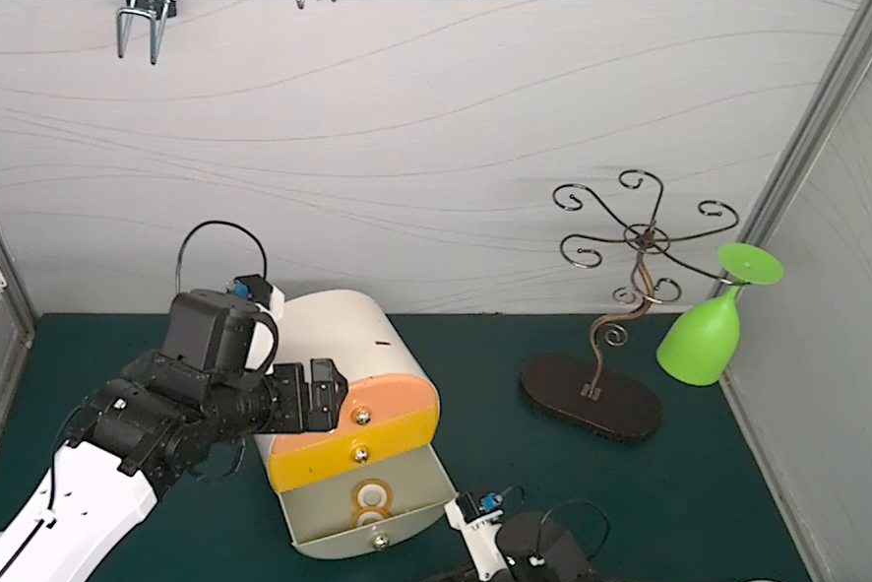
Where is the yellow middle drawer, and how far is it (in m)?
(296, 466), 0.896 m
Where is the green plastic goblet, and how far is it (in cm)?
(699, 350), 88.8 cm
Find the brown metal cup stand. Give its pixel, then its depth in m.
(594, 397), 1.114 m
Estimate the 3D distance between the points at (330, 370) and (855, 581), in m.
0.794
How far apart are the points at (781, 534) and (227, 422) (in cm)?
82.6
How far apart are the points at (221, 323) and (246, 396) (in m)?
0.090
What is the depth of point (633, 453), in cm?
108.3
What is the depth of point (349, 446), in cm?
90.0
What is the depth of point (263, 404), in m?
0.637
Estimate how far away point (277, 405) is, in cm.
65.5
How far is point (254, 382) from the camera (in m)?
0.640
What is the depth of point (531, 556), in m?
0.643
